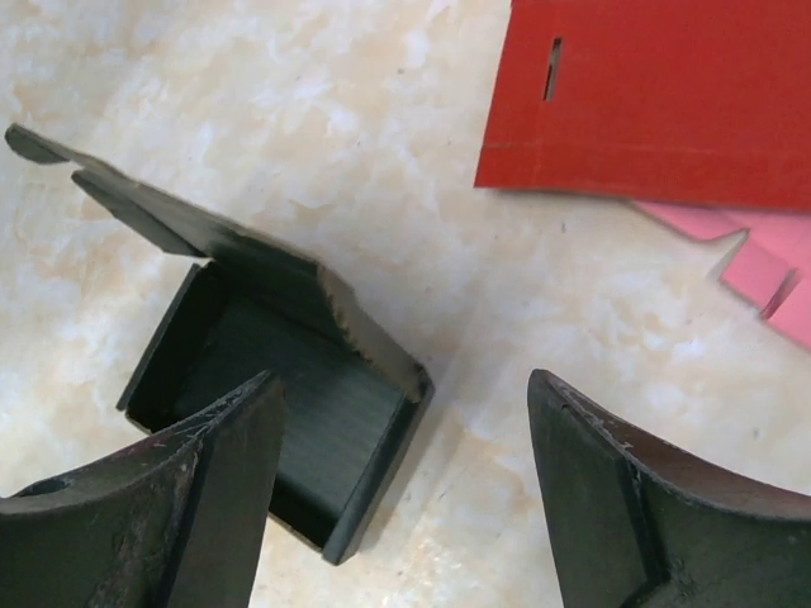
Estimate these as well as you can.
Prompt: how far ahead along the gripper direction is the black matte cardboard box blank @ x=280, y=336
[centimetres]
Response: 9

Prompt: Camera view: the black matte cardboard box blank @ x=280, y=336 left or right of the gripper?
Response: left

